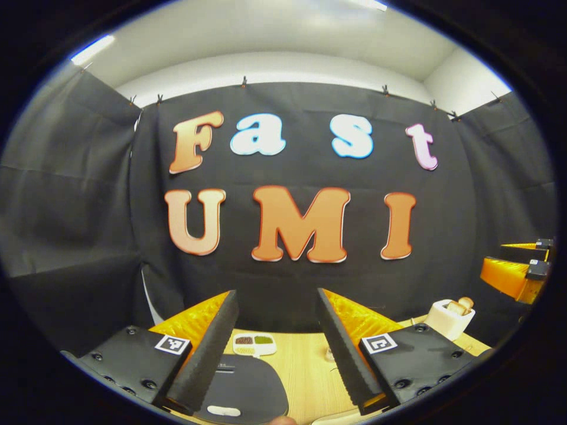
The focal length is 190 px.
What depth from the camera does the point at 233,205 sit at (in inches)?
28.20

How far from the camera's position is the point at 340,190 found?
2.150 ft

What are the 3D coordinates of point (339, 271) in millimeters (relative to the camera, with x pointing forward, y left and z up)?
(642, -207, -244)

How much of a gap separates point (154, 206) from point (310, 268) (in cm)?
80.1

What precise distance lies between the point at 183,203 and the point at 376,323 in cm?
82.6

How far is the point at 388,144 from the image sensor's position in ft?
2.134

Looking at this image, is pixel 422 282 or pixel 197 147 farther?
pixel 197 147

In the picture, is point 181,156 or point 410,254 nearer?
point 410,254

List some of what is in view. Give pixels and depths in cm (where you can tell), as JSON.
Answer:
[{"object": "wooden table", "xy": [302, 372]}, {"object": "white divided dish", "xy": [254, 344], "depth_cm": 54.8}, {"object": "white button", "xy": [224, 410]}, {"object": "white chopstick holder", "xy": [450, 320]}, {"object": "rice cooker", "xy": [249, 383]}]

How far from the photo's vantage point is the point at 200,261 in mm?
726

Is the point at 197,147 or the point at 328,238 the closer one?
the point at 328,238

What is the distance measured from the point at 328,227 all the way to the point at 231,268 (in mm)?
419

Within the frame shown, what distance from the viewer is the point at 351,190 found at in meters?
0.652

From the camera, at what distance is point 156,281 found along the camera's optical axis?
0.774 meters

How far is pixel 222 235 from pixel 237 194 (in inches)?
7.60

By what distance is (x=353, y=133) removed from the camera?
0.683 meters

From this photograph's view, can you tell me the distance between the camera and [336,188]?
65.9 cm

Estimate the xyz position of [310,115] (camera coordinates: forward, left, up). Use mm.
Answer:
(725, -124, 485)
